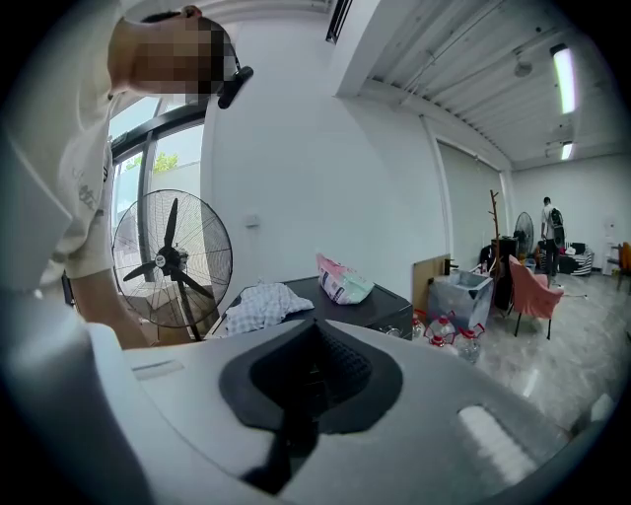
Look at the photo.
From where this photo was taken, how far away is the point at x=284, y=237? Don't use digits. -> One hundred three centimetres
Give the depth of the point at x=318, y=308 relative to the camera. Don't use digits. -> Forty-five centimetres
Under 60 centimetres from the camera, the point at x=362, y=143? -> No
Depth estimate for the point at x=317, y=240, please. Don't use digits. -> One hundred eight centimetres
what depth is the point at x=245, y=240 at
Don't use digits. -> Ninety-eight centimetres
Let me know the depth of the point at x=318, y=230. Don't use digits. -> One hundred seven centimetres
